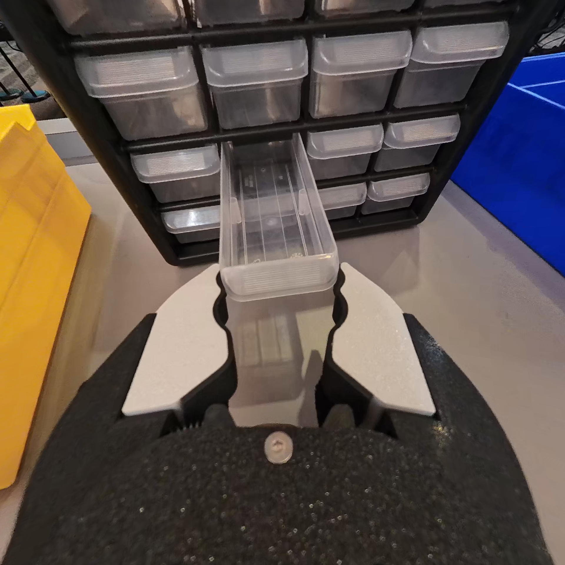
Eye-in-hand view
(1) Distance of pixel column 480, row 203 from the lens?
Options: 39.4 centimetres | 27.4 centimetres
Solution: 27.4 centimetres
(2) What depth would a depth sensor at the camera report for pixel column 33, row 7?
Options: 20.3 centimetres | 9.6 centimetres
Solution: 9.6 centimetres
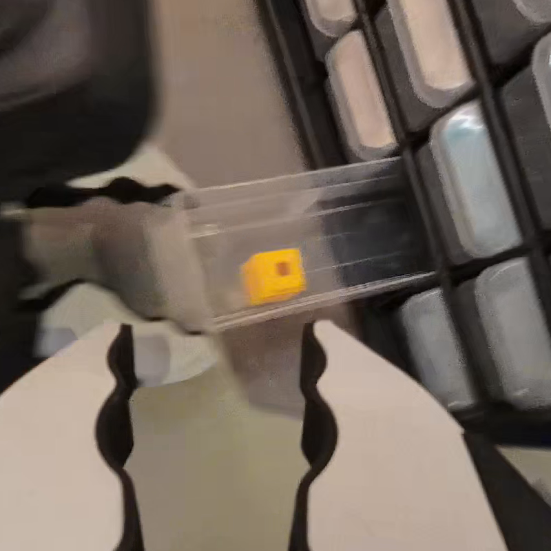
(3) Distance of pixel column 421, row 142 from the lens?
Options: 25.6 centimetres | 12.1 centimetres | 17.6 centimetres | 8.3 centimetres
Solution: 25.6 centimetres
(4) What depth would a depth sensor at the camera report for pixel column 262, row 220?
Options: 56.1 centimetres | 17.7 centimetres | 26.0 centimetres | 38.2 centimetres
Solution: 26.0 centimetres
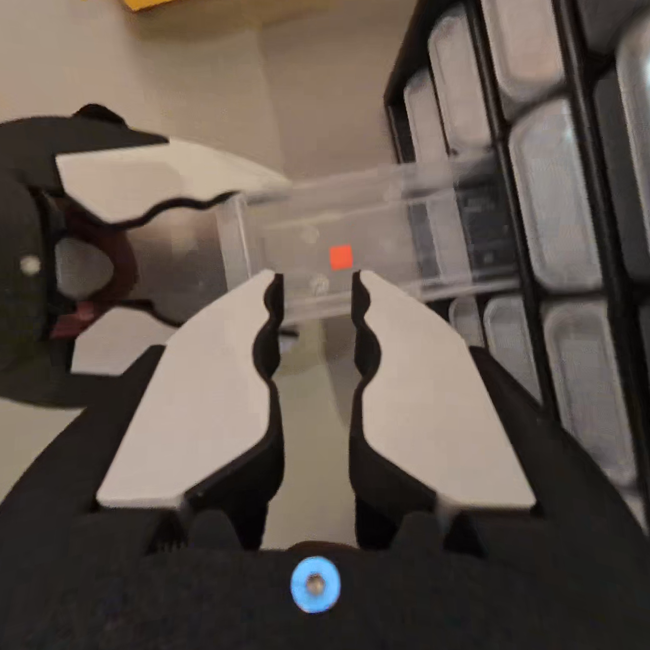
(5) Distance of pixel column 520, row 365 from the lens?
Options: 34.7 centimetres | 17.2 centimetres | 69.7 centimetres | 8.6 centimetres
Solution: 17.2 centimetres
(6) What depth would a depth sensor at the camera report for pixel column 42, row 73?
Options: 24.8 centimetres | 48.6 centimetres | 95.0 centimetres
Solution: 24.8 centimetres
